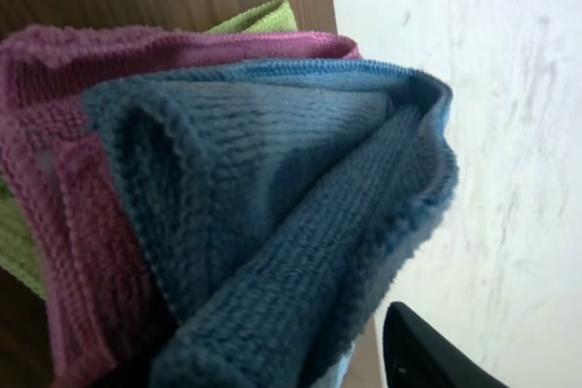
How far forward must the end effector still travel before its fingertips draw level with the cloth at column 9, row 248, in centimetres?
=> I'd say 1 cm.
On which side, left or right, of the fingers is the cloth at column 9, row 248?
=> Left, that's it.
